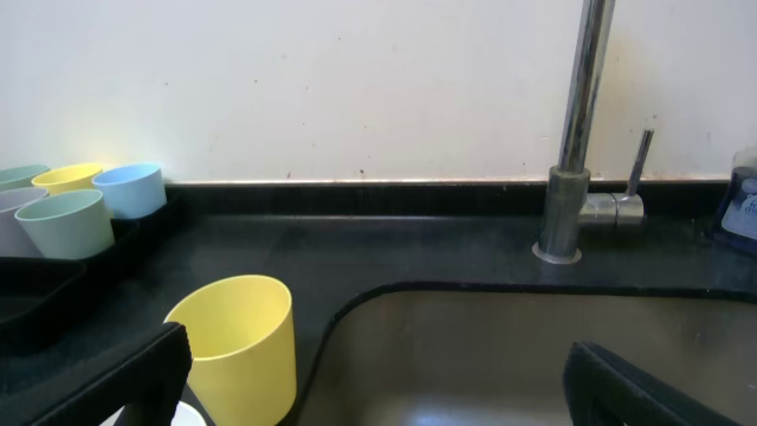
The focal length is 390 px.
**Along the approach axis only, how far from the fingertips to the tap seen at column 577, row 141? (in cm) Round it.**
27 cm

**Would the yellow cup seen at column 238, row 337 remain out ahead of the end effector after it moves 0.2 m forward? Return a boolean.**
false

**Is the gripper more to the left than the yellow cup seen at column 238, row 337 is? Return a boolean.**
false

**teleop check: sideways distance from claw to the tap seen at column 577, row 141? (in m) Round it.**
right by 0.17 m

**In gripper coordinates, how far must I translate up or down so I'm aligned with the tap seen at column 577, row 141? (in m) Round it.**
down by 0.03 m

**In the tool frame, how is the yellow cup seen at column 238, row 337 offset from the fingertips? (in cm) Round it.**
left by 10 cm, then down by 12 cm, then forward by 13 cm

